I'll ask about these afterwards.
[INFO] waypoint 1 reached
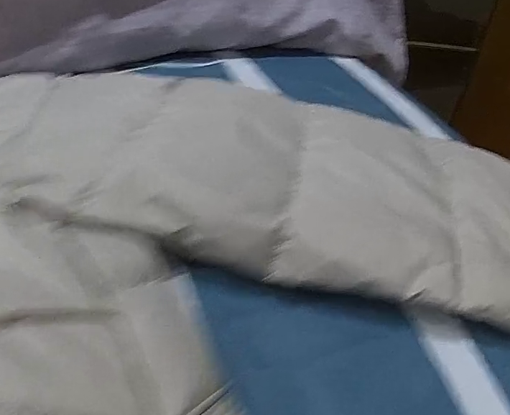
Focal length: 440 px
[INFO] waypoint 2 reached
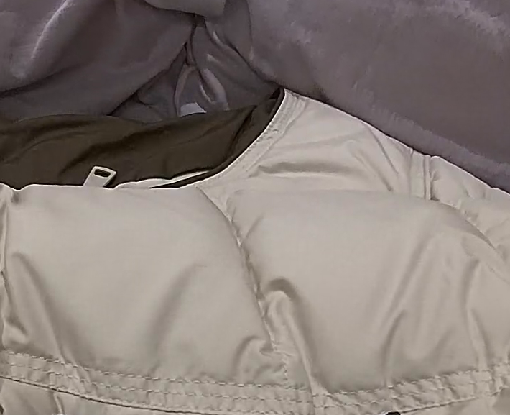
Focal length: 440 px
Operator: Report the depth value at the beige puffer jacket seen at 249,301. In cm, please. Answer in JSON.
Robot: {"value_cm": 11.6}
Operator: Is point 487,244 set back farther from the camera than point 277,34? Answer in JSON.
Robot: {"value": false}
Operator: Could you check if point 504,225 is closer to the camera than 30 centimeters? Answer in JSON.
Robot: {"value": true}
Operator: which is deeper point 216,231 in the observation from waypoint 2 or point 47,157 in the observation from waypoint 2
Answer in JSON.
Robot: {"value": "point 47,157 in the observation from waypoint 2"}
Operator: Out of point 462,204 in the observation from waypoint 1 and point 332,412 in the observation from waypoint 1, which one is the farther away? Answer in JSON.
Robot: {"value": "point 462,204 in the observation from waypoint 1"}
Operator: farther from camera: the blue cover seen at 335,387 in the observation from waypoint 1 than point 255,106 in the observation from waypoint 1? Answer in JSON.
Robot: {"value": false}
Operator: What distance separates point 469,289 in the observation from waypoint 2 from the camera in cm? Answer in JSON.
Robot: {"value_cm": 12.2}
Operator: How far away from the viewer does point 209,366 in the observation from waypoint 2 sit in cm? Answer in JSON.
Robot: {"value_cm": 10.5}
